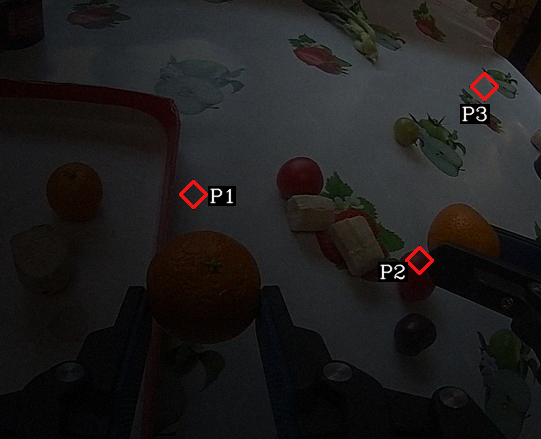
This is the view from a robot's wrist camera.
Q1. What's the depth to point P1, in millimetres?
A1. 263

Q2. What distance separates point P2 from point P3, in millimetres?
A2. 494

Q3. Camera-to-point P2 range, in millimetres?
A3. 253

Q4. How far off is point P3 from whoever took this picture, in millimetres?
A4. 581

